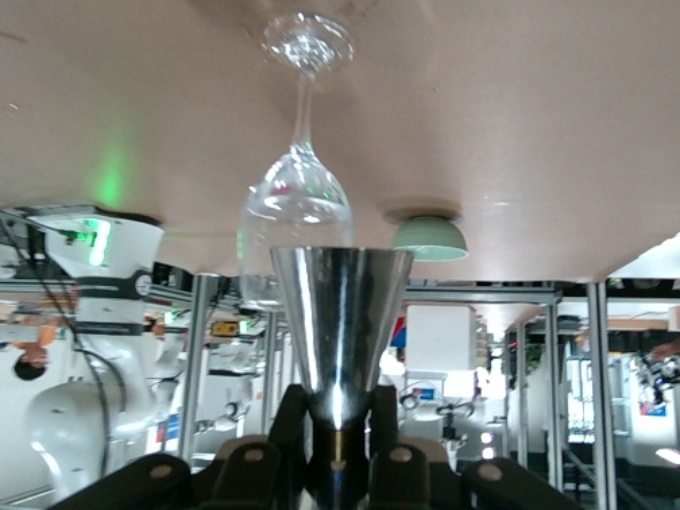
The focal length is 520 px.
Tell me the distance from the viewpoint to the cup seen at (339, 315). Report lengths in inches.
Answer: Depth: 5.2 inches.
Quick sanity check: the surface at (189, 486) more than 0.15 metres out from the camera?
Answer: No.
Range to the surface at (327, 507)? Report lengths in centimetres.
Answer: Approximately 13.7 centimetres.
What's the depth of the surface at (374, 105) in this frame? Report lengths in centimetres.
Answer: It's 47.7 centimetres away.
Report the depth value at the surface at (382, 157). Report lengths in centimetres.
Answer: It's 60.2 centimetres away.
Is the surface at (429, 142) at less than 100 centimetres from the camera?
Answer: Yes.
